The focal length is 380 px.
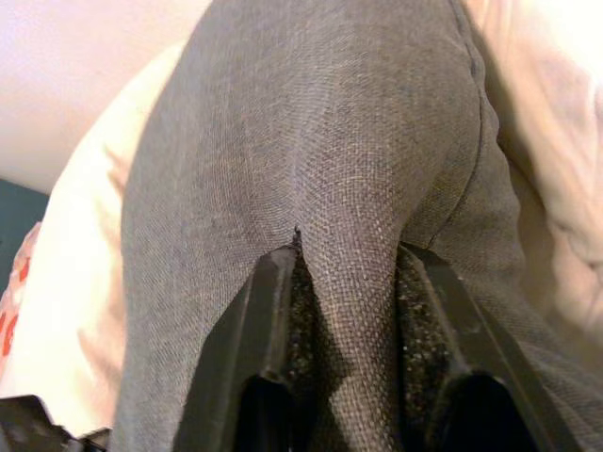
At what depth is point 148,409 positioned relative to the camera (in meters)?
0.118

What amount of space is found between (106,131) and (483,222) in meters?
0.473

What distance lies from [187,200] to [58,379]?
0.977 feet

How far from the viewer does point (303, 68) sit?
0.119 m

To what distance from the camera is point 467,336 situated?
0.061 metres

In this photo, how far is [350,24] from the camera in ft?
0.388

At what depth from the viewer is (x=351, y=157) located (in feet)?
0.290

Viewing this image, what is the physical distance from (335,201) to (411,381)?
3.9 centimetres

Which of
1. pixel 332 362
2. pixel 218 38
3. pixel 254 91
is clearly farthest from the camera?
pixel 218 38

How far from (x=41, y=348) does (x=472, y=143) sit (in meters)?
0.403

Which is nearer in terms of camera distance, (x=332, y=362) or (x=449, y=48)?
(x=332, y=362)

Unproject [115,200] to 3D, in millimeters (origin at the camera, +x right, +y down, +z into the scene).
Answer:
(-203, -22, 420)

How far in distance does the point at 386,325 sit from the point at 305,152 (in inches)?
1.86

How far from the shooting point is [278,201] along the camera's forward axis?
112 millimetres

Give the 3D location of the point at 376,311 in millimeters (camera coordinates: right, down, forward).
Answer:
(14, 17, 74)

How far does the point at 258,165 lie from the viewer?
0.124 m

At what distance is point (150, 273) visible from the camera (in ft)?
0.478

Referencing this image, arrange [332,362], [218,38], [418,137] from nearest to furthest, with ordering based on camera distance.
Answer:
[332,362]
[418,137]
[218,38]

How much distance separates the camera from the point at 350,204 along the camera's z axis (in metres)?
0.083

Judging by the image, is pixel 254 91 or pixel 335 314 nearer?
pixel 335 314

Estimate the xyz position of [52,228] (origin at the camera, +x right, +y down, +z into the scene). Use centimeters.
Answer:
(-28.8, 0.9, 44.3)

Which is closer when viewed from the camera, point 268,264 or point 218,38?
point 268,264

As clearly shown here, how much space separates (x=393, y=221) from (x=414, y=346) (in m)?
0.027
